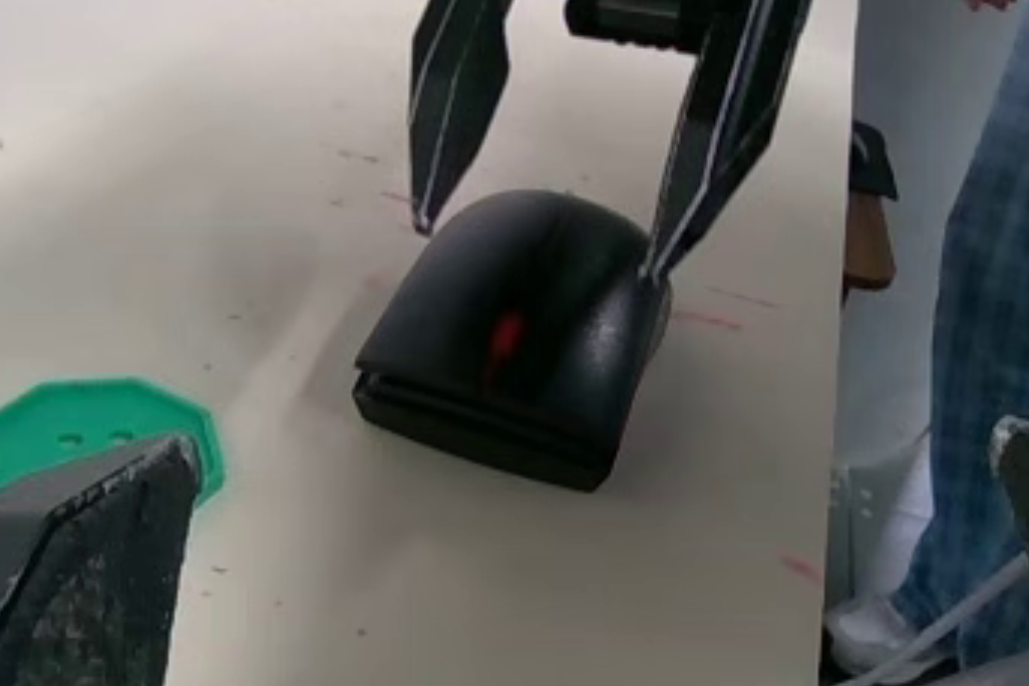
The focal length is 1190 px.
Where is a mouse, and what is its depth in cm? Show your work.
Pixel: (519, 335)
Edge pixels: (402, 284), (642, 373)
Apparent size = sqrt((642 - 402)^2 + (373 - 284)^2) = 256 px
Actual size ≈ 5.7 cm
Distance from the camera = focal length * actual size / apparent size = 1190 * 5.7 / 256 = 26.5 cm
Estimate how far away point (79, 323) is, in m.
0.267
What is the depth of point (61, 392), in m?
0.241
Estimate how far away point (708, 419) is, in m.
0.282
